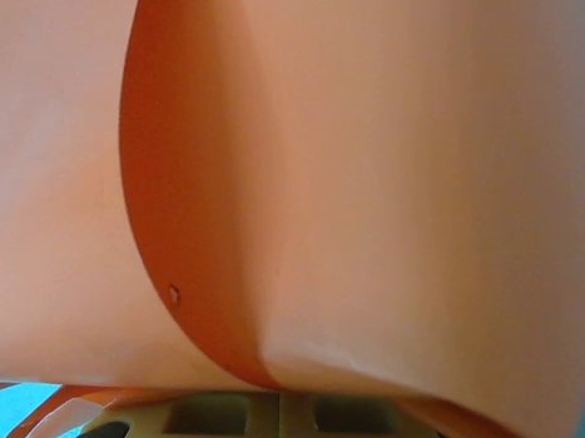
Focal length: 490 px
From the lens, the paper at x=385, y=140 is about 6.8 cm away.
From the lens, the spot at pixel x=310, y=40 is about 7.1 cm away.
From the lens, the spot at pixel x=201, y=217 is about 7.2 cm away.
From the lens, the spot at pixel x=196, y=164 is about 7.3 cm away.
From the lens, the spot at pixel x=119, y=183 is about 7.0 cm away.
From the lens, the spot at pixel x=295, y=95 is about 7.1 cm away.
